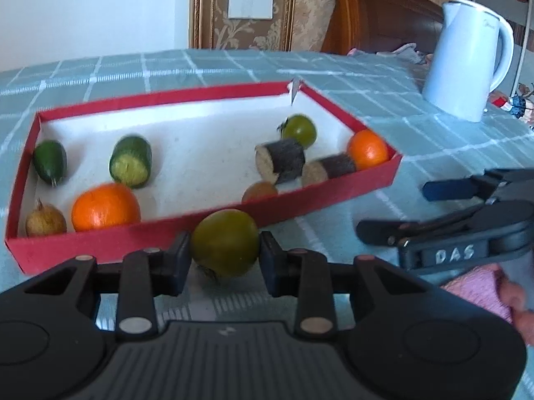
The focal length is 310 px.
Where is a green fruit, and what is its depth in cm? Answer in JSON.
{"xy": [224, 241], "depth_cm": 13.4}
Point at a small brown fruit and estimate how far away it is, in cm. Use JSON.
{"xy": [259, 190], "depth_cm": 20.8}
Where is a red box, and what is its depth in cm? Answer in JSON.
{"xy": [160, 238], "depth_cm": 17.4}
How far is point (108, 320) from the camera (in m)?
0.143
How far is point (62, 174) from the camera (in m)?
0.230
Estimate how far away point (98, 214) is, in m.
0.162
